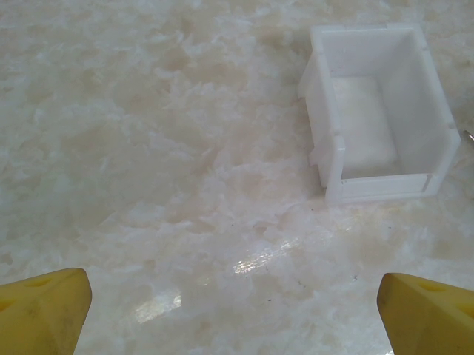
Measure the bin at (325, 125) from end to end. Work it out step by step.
Physical span ≈ 18.5 cm
Opposite edges: (371, 25), (386, 199)
Span in pixels = √((386 − 371)² + (199 − 25)²) = 175 px
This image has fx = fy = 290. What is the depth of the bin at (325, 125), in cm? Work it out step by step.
Distance = focal length × physical span ÷ span in pixels = 290 × 18.5 ÷ 175 = 30.7 cm
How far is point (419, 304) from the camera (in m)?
0.077
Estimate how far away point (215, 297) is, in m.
0.294
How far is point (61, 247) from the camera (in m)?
0.303
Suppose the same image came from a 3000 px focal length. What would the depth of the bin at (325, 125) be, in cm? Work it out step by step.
Distance = focal length × physical span ÷ span in pixels = 3000 × 18.5 ÷ 175 = 317.1 cm
